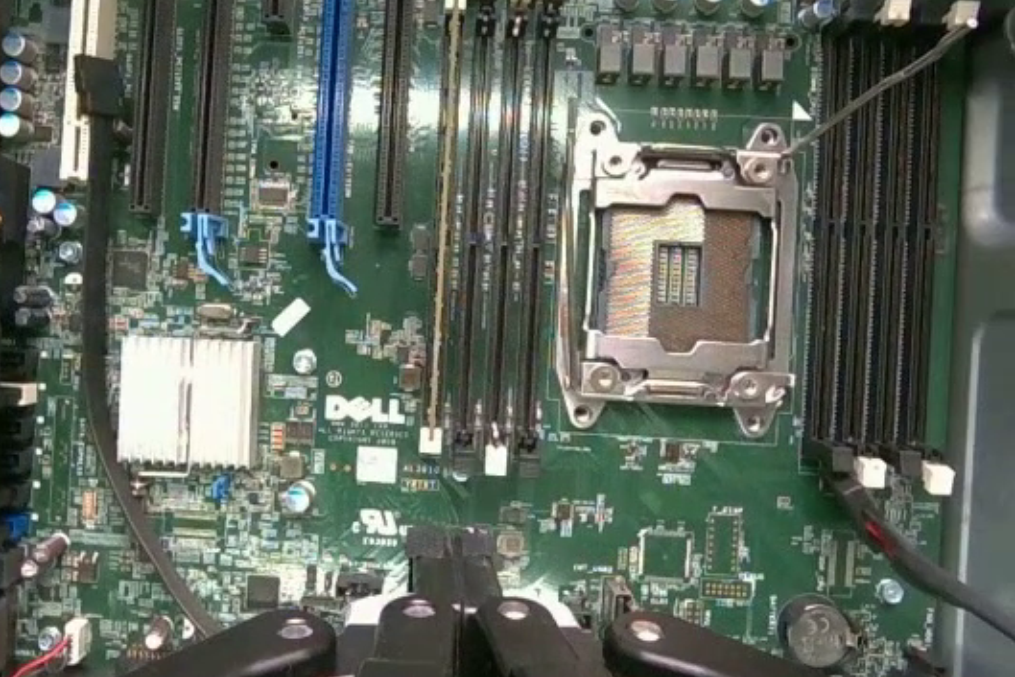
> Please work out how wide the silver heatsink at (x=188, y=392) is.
about 0.045 m
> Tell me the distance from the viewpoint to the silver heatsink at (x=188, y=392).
about 0.244 m
